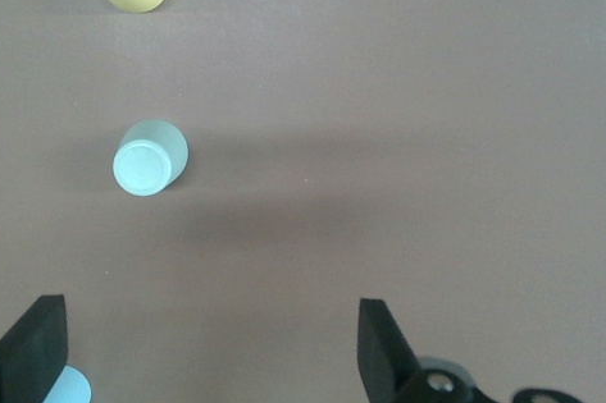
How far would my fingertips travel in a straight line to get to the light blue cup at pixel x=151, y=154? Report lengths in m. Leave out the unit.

0.324

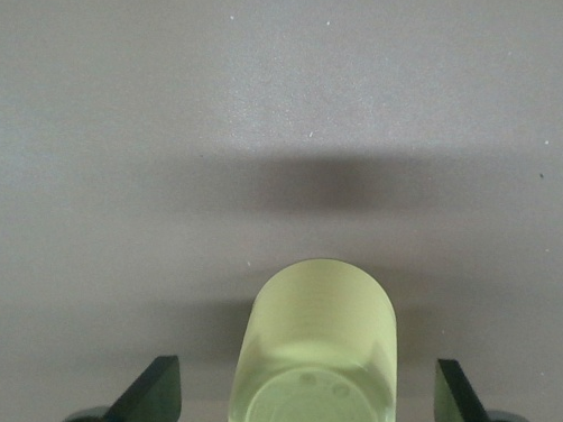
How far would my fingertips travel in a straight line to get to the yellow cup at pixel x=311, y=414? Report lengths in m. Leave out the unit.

0.025

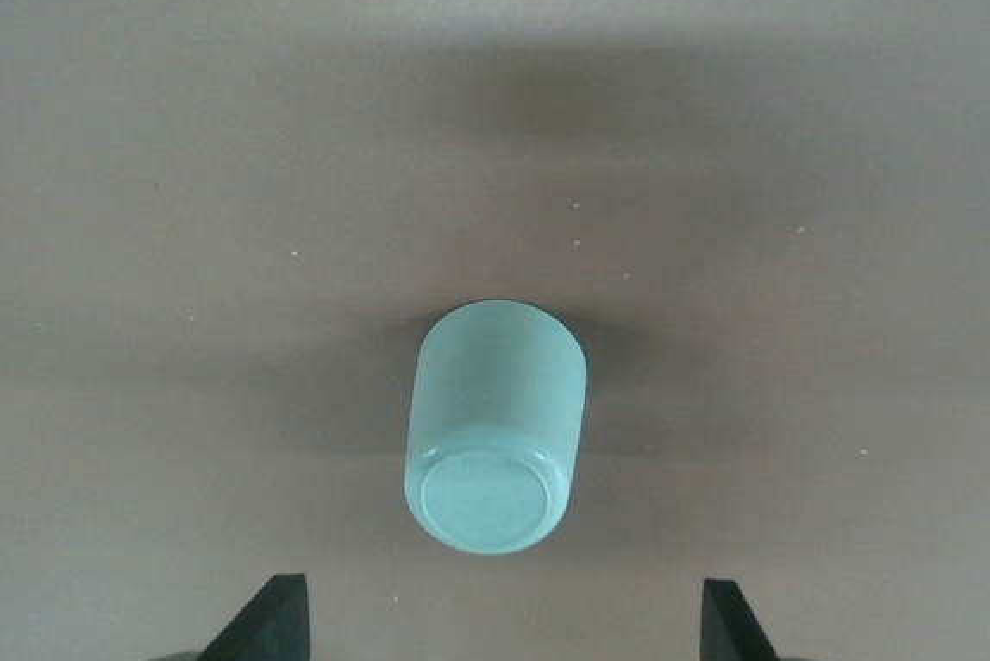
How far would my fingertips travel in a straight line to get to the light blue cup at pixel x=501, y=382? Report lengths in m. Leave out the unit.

0.089

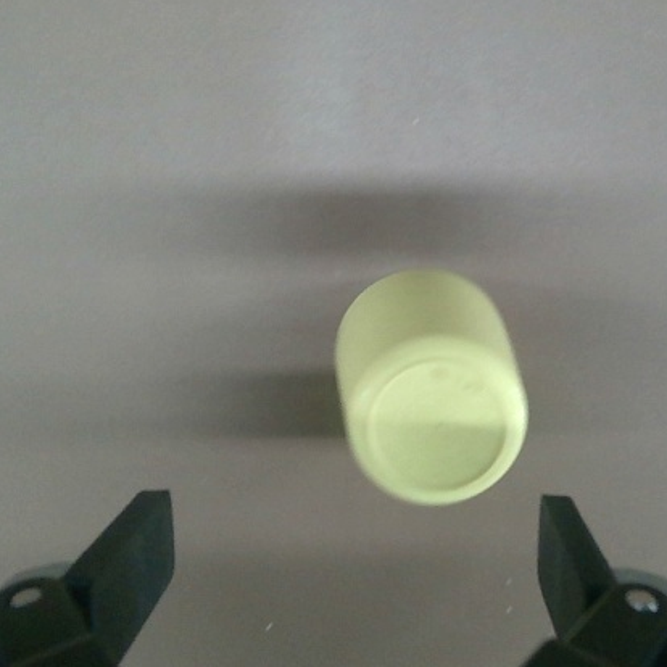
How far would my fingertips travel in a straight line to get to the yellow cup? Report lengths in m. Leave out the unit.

0.046

